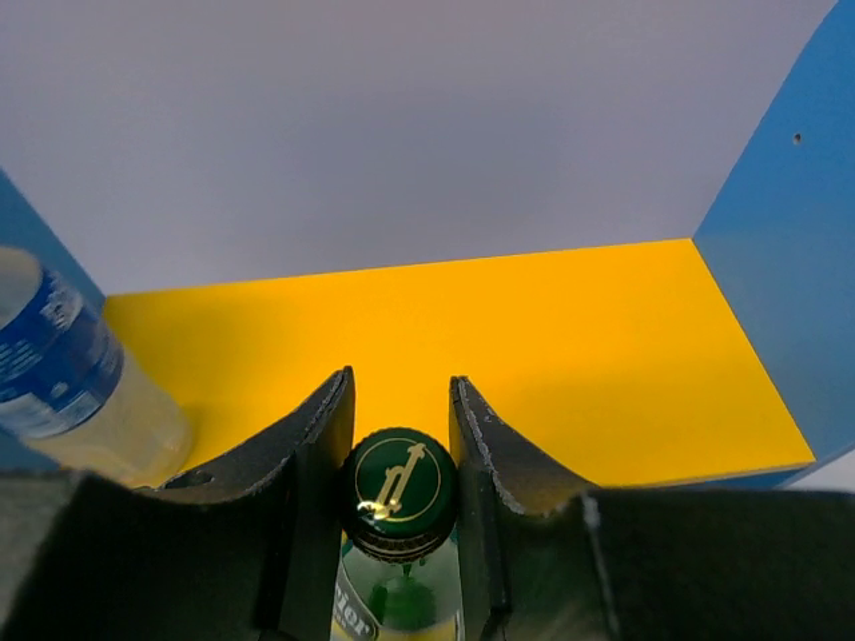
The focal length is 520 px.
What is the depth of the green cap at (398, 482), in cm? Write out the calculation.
Physical span ≈ 2.7 cm
Endpoints: (398, 428), (398, 561)
Apparent span = 561 − 428 = 133 px
Distance = focal length × physical span / apparent span = 520 × 2.7 / 133 = 10.6 cm
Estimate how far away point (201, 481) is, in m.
0.072
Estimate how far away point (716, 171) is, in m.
0.389
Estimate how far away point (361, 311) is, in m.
0.399
